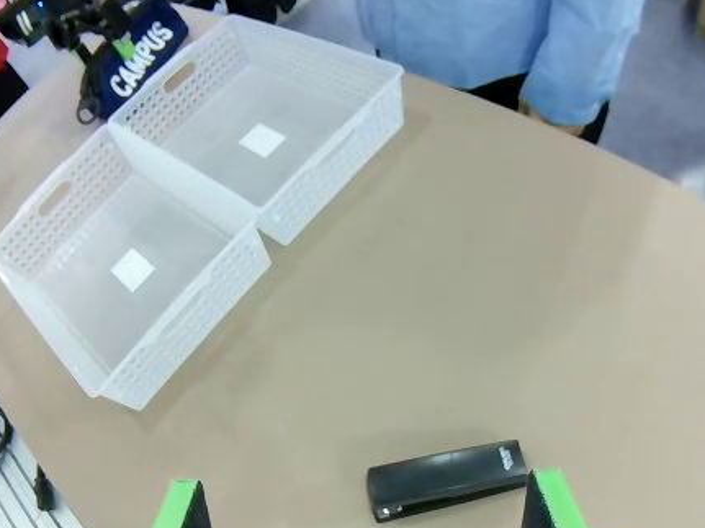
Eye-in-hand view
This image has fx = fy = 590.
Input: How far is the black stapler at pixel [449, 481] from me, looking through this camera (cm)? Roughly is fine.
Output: It's roughly 39 cm from the lens.
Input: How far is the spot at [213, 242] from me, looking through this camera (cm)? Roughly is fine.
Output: It's roughly 61 cm from the lens.
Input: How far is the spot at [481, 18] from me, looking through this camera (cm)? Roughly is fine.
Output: It's roughly 63 cm from the lens.
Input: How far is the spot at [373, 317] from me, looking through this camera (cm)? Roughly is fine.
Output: It's roughly 52 cm from the lens.
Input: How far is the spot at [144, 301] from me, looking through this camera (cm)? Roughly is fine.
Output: It's roughly 59 cm from the lens.
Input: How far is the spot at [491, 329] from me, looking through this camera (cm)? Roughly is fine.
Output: It's roughly 49 cm from the lens.
